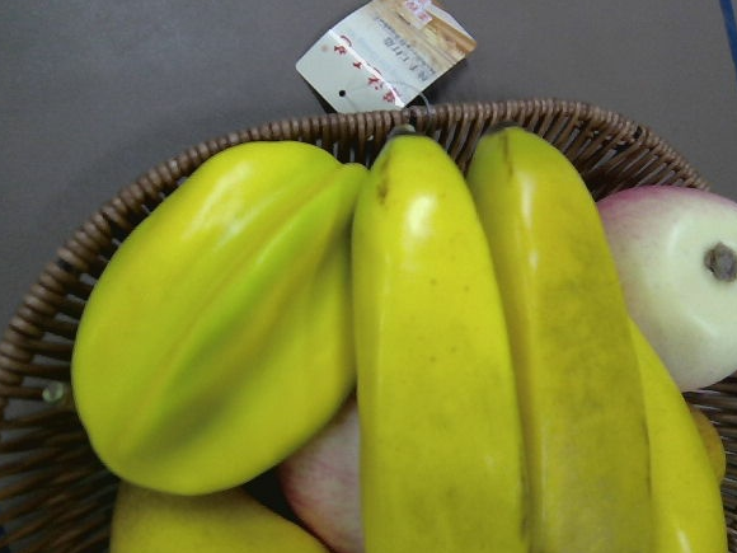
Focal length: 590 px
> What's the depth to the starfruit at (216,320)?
13.9cm
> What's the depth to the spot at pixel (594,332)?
13.2cm
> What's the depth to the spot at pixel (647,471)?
13.7cm
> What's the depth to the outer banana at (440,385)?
12.0cm
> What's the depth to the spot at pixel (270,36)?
23.0cm
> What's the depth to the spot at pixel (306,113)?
23.4cm
